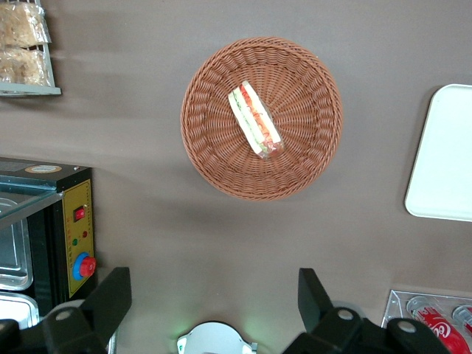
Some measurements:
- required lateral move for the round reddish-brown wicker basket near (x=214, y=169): Left
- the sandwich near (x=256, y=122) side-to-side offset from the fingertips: Right by 4 cm
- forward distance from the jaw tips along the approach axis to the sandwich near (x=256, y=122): 34 cm
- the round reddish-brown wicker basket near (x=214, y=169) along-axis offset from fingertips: 41 cm
